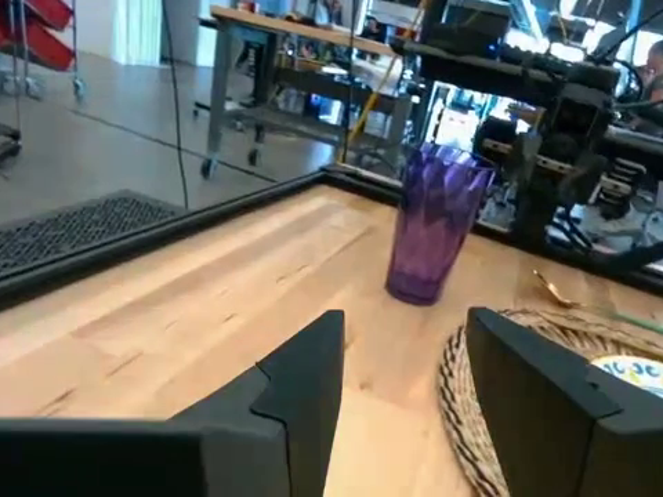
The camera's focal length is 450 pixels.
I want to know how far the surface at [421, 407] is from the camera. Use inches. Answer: 12.8
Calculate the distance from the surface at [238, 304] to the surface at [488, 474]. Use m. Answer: 0.244
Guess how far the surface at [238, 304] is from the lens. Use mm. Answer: 406
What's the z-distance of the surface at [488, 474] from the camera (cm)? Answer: 27.4
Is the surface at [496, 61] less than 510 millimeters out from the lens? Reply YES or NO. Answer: NO
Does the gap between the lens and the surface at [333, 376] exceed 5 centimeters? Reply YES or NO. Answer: YES
